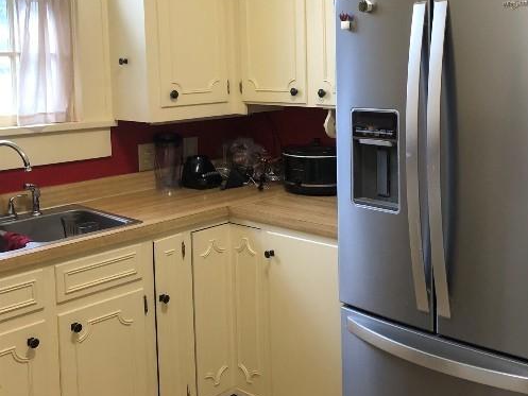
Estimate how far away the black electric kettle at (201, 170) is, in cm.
292.8
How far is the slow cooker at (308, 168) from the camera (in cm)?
270.1
